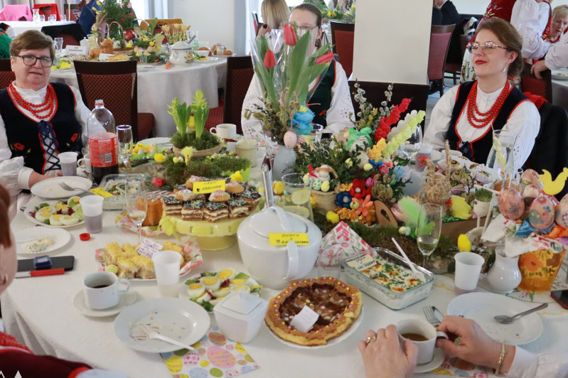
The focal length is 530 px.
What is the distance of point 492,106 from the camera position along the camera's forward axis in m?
2.63

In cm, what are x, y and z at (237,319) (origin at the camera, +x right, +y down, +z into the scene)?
(-10, 28, 113)

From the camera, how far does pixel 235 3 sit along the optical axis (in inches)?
355

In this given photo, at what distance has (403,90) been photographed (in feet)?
9.67

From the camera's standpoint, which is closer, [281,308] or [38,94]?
[281,308]

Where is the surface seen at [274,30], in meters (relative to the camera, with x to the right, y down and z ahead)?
(-0.04, -0.64, 2.12)

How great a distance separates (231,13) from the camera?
9.17 m

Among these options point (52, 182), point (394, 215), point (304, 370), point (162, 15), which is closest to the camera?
point (304, 370)

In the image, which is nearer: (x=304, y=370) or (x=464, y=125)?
(x=304, y=370)

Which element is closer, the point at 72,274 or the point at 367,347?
the point at 367,347

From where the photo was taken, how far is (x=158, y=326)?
1.19 m

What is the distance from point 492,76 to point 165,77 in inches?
101

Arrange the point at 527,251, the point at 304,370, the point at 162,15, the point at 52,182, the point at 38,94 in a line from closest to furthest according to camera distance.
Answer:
the point at 304,370 → the point at 527,251 → the point at 52,182 → the point at 38,94 → the point at 162,15

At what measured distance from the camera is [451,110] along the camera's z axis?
9.17 feet

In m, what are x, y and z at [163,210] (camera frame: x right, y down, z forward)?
(-0.36, 0.07, 1.58)

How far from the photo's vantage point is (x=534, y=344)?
1216mm

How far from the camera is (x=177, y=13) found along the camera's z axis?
921 centimetres

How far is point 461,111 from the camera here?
9.03 feet

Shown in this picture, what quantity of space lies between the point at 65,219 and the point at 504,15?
4162mm

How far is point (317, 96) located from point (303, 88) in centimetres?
104

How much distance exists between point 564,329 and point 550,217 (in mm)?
265

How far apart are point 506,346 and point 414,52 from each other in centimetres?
251

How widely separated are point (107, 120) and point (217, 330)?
1668mm
